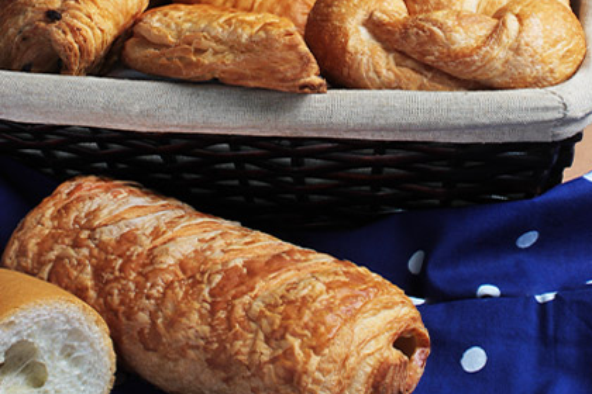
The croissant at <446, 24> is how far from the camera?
Roughly 87.5cm
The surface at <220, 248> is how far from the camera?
Roughly 84.1cm
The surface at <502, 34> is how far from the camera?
Roughly 87.6cm
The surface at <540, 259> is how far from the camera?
Roughly 89.6cm
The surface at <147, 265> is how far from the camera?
Roughly 83.7cm
